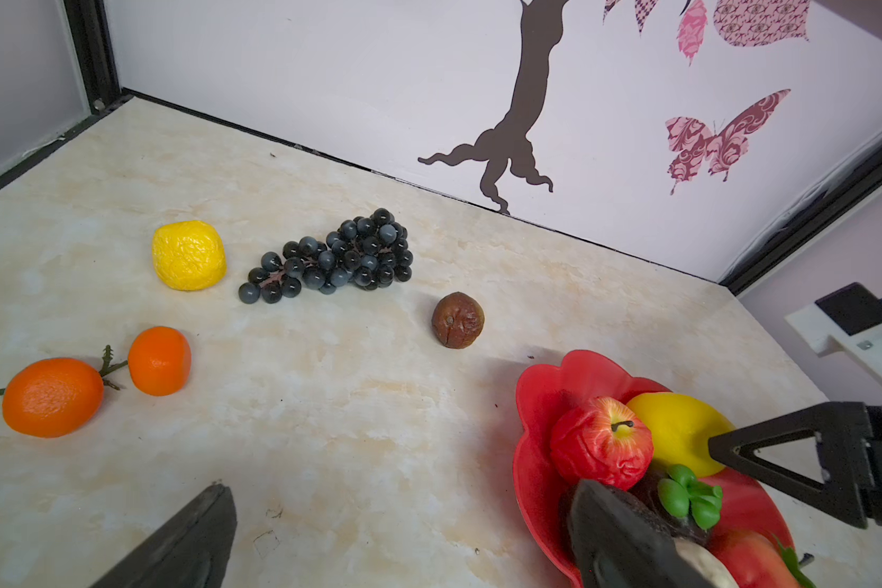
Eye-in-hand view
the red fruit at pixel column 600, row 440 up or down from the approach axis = down
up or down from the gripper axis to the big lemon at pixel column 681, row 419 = down
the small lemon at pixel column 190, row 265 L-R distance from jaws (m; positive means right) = -0.166
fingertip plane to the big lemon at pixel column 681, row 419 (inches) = 6.4
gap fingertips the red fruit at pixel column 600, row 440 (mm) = 236
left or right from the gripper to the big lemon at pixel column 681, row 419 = right
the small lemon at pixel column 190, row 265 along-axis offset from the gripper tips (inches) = 8.0
